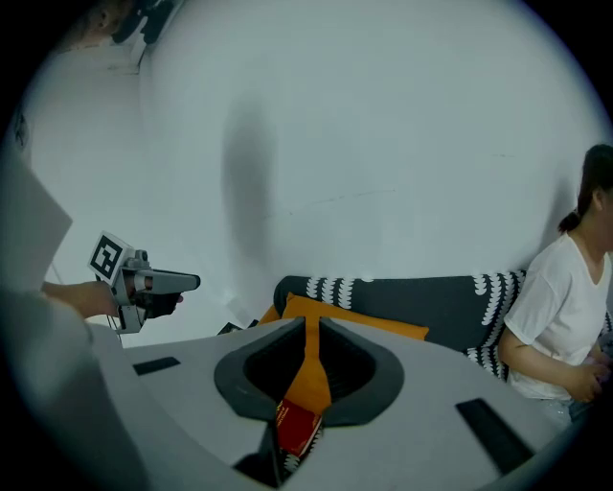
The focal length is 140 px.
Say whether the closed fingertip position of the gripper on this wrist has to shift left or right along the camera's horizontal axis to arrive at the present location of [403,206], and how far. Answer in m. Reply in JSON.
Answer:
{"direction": "right", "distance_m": 0.262}

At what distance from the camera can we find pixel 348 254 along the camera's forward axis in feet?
1.56

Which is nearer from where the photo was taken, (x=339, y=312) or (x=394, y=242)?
(x=394, y=242)

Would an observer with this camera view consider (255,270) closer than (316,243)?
No

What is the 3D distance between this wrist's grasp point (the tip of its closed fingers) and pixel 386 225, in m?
0.38

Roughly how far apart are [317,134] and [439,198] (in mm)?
364

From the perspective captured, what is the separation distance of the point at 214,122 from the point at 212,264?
0.88 metres

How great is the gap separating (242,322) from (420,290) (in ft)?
4.52

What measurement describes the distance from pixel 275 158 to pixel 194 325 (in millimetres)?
1352

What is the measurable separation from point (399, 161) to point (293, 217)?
359mm

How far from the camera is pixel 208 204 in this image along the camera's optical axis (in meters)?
0.65

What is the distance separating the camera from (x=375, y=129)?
0.28 m

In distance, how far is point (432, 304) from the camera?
1.167 ft

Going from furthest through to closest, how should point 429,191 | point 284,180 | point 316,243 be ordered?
point 316,243
point 284,180
point 429,191

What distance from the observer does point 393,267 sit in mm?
427

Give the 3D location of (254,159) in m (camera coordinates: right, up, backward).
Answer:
(-0.185, 0.296, -0.443)

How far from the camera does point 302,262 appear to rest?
0.57m

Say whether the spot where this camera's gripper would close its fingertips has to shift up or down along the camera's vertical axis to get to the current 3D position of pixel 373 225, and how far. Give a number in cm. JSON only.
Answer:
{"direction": "up", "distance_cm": 10.9}

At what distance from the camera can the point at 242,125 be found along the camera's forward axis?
15.47 inches

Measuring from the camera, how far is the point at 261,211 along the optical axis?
537mm

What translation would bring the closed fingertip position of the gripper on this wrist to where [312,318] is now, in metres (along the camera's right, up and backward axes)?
(0.024, -0.201, -0.360)

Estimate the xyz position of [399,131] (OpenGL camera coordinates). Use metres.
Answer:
(0.220, 0.271, -0.259)

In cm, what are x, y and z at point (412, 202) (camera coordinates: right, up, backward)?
(27.4, 11.1, -32.4)

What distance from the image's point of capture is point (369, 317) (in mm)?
424

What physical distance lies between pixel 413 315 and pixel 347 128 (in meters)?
0.58

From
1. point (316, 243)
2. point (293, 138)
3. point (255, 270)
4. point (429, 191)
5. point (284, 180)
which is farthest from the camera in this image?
point (255, 270)
